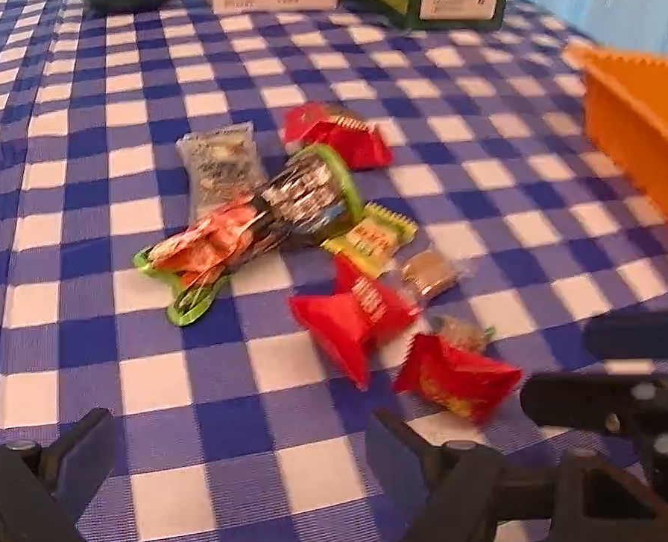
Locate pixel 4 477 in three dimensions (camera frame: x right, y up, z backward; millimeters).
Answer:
(-52, -34, -75)

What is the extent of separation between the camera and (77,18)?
50.4cm

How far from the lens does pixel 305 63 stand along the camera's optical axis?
43.4 centimetres

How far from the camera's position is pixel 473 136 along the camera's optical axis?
385mm

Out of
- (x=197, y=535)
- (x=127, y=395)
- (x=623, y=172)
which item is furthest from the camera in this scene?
(x=623, y=172)

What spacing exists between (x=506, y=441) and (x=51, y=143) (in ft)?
1.058

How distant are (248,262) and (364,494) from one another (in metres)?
0.129

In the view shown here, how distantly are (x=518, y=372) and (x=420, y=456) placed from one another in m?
0.117

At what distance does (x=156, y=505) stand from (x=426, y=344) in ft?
0.393

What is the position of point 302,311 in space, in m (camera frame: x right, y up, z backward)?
(-0.012, -0.016, -0.218)

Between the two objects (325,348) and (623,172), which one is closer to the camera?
(325,348)

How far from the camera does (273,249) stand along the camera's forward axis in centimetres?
28.2

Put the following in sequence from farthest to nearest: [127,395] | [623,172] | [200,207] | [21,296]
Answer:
[623,172], [200,207], [21,296], [127,395]

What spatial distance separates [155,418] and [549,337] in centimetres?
18.8

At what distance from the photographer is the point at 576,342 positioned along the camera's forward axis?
262 millimetres

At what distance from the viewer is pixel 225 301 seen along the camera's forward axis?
0.837 feet

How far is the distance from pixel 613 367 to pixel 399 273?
0.396ft

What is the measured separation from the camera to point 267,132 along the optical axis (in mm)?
355

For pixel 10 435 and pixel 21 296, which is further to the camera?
pixel 21 296

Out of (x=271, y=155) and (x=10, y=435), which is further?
(x=271, y=155)

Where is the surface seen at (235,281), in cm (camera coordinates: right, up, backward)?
(-4.7, -0.5, -26.5)

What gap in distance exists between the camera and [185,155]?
310mm

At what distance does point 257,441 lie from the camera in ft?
0.683
